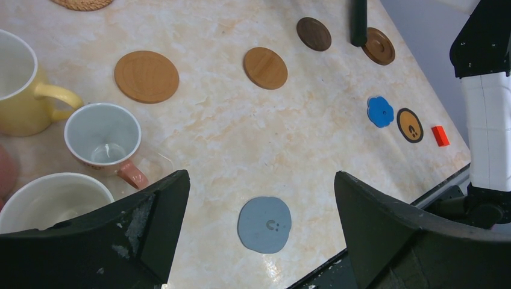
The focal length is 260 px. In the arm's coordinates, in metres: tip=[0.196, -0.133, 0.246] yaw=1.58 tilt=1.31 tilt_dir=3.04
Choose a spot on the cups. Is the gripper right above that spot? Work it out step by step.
Cups: at (103, 135)
Spot straight below the gripper: (192, 224)
Error right in the picture: about -0.124 m
Error up in the picture: about 0.096 m
Picture right, in the arm's axes = (cos(yaw), sin(yaw)) = (cos(1.58), sin(1.58)) = (-0.009, 1.000)
Picture up, in the arm's axes = (-sin(yaw), cos(yaw)) = (-1.000, -0.009)
Move = error right * picture right + error up * picture up = -0.124 * (-0.009, 1.000) + 0.096 * (-1.000, -0.009) = (-0.095, -0.125) m
Target = tip + move = (0.196, -0.133) + (-0.095, -0.125) = (0.101, -0.258) m
Distance to move = sqrt((-0.095)^2 + (-0.125)^2) = 0.157 m
Lined up (within 0.02 m)? 0.157 >= 0.02, so no
